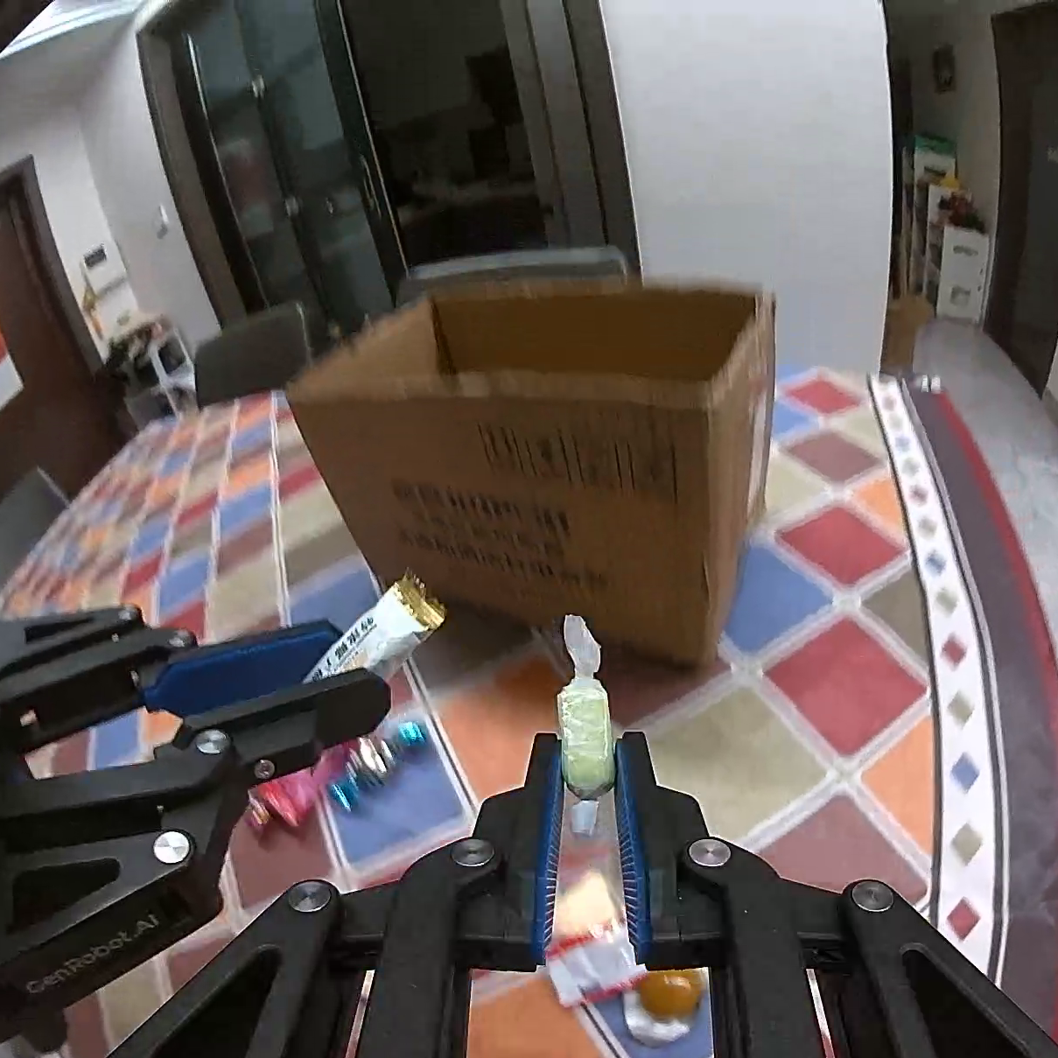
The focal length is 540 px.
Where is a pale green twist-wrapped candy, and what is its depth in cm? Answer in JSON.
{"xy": [584, 727], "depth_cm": 11.0}
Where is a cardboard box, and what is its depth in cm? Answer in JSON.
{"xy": [563, 473], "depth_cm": 20.5}
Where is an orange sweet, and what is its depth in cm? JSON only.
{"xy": [667, 994], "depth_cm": 16.1}
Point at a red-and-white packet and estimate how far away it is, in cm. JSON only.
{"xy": [592, 959], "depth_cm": 17.7}
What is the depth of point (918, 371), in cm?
191.9
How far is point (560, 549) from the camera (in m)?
0.241
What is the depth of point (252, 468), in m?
0.534
